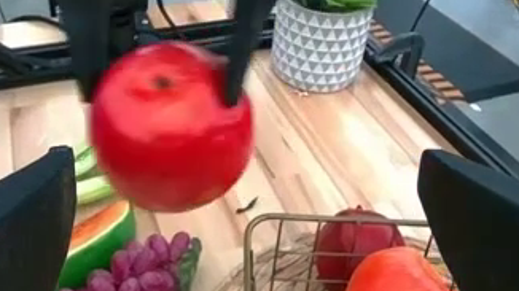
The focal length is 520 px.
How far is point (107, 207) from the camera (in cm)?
53.0
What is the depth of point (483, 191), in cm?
8.7
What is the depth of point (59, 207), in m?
0.093
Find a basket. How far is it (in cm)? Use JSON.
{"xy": [284, 285], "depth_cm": 46.9}
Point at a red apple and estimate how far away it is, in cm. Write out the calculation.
Position in the image: (171, 139)
Endpoints: (122, 57), (217, 197)
Apparent span = √((217 − 122)² + (197 − 57)²) = 169 px
Real span ≈ 7.7 cm
Depth = focal length × real span / apparent span = 520 × 7.7 / 169 = 23.7 cm
